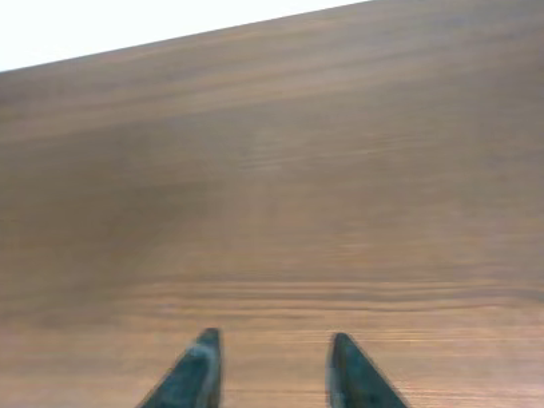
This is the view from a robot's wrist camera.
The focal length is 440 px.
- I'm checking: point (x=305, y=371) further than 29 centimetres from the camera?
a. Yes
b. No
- a
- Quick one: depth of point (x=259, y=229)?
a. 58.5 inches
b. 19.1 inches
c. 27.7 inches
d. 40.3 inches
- b
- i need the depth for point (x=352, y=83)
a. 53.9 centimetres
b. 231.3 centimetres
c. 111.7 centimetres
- a
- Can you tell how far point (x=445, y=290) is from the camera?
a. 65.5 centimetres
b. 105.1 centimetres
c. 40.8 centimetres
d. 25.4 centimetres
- c
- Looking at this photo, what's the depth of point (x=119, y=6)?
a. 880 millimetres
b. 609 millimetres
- b
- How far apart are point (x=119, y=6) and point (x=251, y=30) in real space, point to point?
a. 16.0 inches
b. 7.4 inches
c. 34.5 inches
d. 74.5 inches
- b
